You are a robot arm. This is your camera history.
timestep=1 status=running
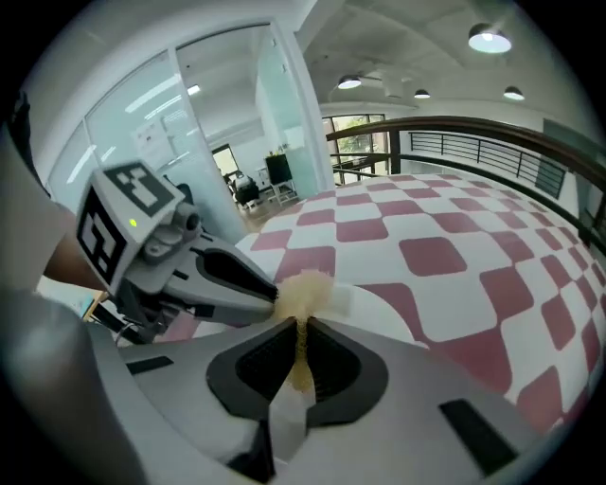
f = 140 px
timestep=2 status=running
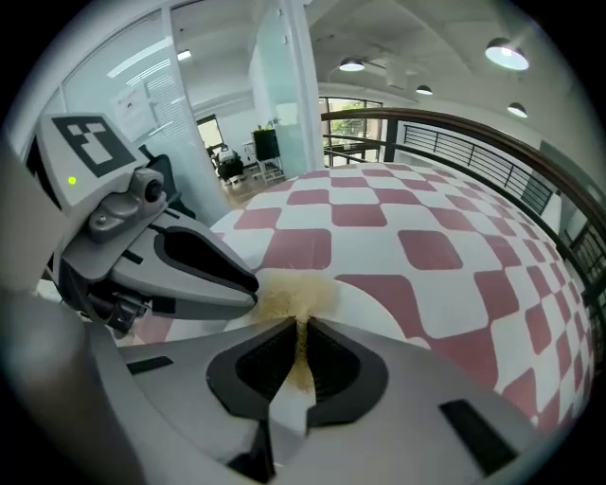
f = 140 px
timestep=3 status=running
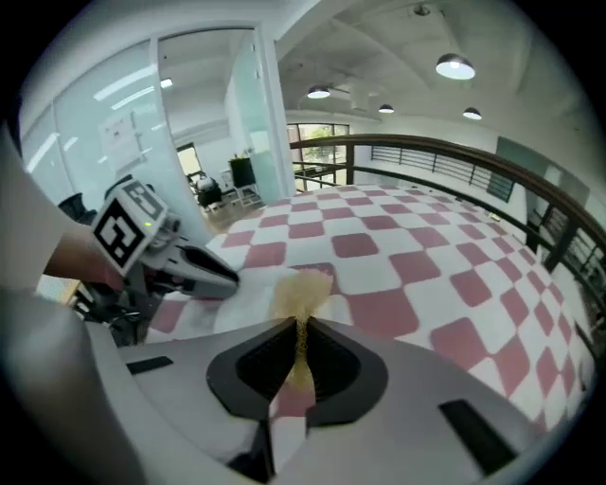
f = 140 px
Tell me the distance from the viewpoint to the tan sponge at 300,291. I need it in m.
Around 0.113 m.
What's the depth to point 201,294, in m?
Around 0.156 m.
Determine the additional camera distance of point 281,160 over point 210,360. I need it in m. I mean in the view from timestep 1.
Around 2.047 m.
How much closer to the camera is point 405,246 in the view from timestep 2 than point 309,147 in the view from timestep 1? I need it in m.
1.076 m.
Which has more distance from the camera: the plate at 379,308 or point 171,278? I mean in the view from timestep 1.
The plate at 379,308.
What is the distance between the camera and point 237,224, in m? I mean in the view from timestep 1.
Around 1.333 m.
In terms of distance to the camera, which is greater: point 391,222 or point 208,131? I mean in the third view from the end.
Point 208,131.
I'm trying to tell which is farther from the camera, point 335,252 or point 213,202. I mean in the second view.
Point 213,202.
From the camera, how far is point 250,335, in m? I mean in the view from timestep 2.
Around 0.072 m.
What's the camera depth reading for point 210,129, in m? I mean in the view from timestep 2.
Around 2.546 m.
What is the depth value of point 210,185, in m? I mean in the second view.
Around 1.066 m.
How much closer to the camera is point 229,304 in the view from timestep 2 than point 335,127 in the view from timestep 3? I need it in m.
4.268 m.
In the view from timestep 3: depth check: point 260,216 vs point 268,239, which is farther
Point 260,216.
